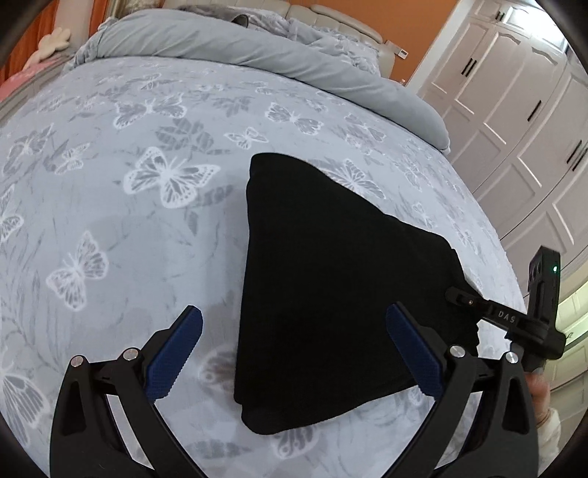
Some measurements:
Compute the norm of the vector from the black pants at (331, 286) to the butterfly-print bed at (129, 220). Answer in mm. 197 mm
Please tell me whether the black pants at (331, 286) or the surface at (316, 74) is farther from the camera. the surface at (316, 74)
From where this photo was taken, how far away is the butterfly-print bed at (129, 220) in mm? 181 mm
